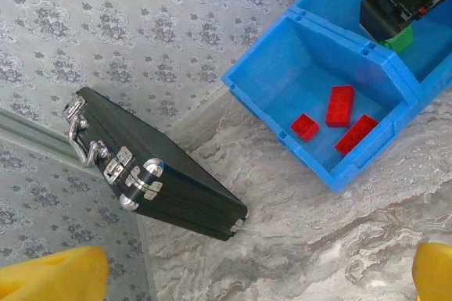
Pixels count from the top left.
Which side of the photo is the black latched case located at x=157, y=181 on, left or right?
left
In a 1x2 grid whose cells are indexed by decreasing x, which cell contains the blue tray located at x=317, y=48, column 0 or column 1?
column 0
